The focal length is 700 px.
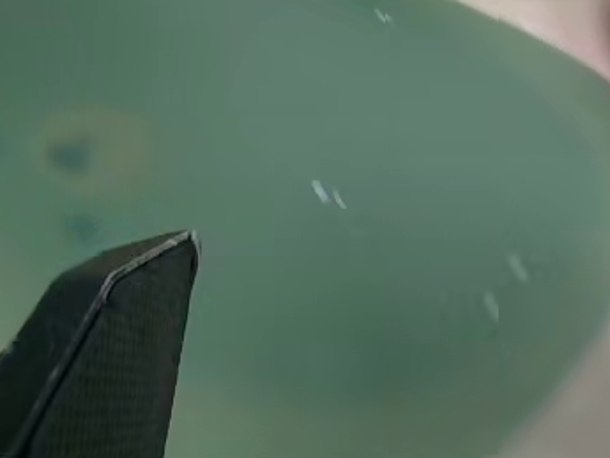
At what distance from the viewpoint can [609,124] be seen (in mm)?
226

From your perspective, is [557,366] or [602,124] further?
[602,124]

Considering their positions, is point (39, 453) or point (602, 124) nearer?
point (39, 453)

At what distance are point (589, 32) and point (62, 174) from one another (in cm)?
19.8

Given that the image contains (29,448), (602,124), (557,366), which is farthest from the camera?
(602,124)

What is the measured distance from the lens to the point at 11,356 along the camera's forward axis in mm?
68

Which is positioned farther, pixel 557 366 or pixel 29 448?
pixel 557 366

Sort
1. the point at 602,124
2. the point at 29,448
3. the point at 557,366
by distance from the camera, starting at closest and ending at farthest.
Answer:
the point at 29,448
the point at 557,366
the point at 602,124

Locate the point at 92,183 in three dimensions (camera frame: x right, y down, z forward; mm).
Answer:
(-67, -15, 230)

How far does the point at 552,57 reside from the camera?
25.0 cm

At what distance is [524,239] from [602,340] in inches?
1.46

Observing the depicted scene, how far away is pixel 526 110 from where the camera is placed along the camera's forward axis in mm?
234

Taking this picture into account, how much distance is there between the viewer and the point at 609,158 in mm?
217

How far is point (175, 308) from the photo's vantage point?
92 millimetres

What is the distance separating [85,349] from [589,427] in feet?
0.449

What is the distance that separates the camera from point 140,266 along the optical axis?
83 millimetres

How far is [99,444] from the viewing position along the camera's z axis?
0.070m

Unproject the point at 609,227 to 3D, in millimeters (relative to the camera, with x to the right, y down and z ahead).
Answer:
(91, 0, 200)

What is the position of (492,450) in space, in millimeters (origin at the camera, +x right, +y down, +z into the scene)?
(45, 53, 165)

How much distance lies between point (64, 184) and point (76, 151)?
0.048 ft

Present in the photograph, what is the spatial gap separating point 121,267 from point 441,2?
233 millimetres

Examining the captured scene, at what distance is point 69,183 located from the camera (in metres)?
0.231

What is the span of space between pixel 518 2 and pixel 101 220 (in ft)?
0.597
